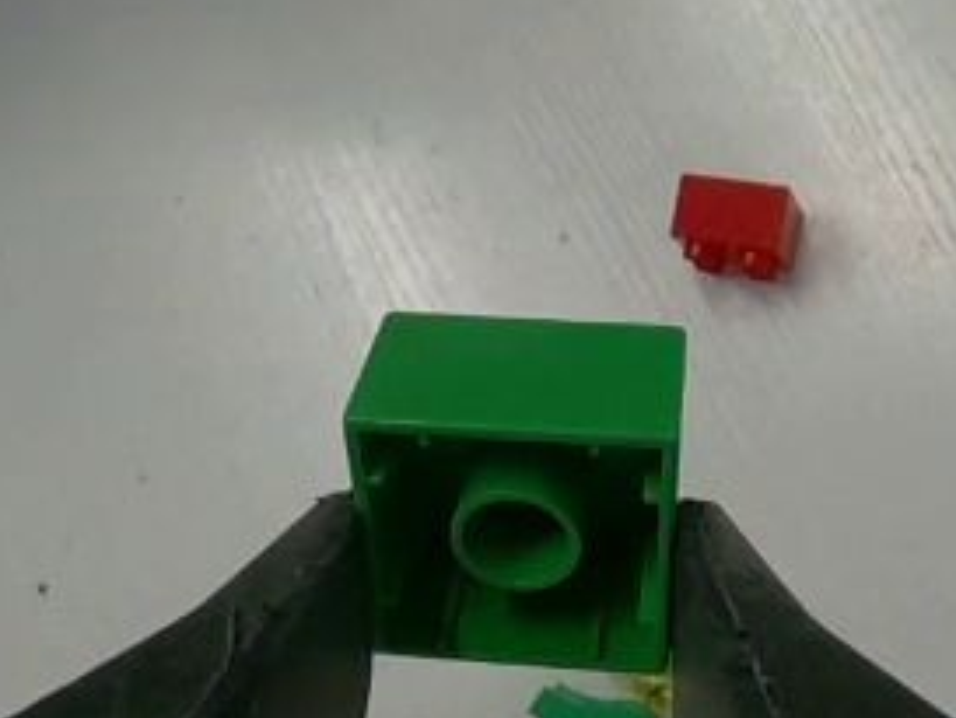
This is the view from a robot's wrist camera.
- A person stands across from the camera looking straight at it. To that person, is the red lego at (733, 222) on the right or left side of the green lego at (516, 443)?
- left
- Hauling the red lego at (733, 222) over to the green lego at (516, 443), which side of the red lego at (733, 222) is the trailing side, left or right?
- right
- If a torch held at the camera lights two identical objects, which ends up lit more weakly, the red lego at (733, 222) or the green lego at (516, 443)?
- the red lego
